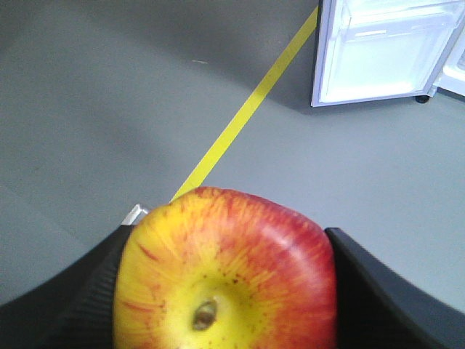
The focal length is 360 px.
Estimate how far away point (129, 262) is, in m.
0.099
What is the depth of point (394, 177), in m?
1.151
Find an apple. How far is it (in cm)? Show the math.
Location: (225, 269)
Edge pixels: (119, 267), (334, 267)
Span in pixels = 334 - 119 = 215 px
Physical span ≈ 6.1 cm
Distance from the camera = focal length × physical span / span in pixels = 360 × 6.1 / 215 = 10.2 cm
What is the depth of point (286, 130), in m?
1.287
